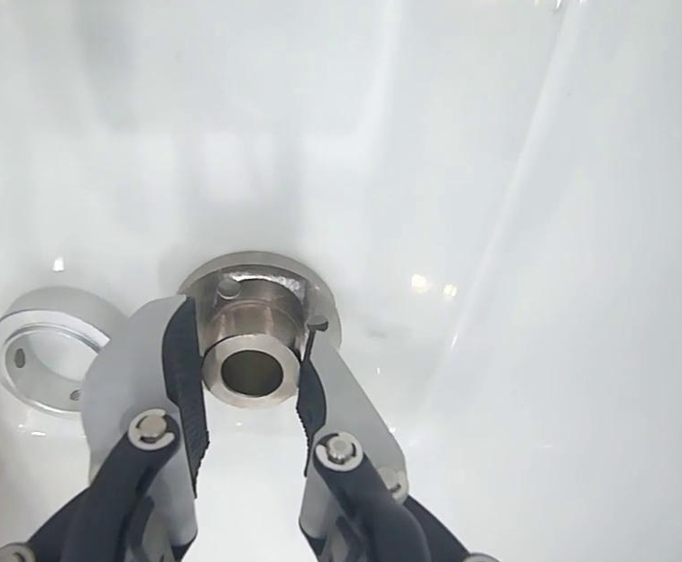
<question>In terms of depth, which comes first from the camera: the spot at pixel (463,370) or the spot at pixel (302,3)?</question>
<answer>The spot at pixel (302,3), I think.</answer>
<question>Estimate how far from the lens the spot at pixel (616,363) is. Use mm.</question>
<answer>The spot at pixel (616,363) sits about 173mm away.</answer>
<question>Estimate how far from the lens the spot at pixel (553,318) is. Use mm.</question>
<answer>I'd estimate 159mm.</answer>
